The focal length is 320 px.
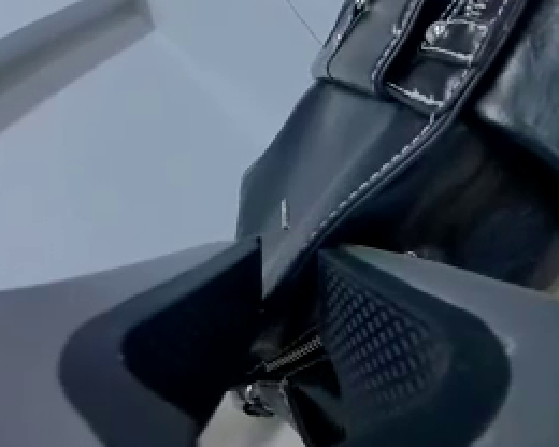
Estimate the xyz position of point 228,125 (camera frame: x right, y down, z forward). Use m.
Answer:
(-0.187, -0.343, 1.145)

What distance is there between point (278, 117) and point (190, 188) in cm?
47.8

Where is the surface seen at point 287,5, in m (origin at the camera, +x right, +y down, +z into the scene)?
(0.032, -1.019, 1.308)

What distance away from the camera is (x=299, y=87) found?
51.84 inches

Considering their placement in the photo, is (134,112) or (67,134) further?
(134,112)

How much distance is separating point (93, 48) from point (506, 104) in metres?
1.172

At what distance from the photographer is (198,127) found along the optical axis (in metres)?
1.070

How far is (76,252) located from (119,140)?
33.9 centimetres

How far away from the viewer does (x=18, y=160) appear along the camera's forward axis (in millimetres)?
731

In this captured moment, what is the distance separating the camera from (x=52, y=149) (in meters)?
0.787

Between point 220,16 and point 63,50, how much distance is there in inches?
25.30

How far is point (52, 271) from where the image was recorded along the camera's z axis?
75.3cm

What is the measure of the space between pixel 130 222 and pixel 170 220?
11.8 centimetres

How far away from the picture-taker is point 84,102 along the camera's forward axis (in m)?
0.853

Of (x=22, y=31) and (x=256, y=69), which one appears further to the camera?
(x=256, y=69)

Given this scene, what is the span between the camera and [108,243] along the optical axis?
0.847 metres

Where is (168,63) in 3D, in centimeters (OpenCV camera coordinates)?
(-41.3, -54.8, 104.3)

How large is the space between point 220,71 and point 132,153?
0.481m

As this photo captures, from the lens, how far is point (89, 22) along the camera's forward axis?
34.06 inches

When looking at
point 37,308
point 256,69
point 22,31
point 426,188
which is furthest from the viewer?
point 256,69

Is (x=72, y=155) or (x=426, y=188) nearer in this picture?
(x=426, y=188)

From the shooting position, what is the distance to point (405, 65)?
0.323 feet

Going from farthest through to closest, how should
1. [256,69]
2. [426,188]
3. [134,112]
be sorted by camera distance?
[256,69] → [134,112] → [426,188]
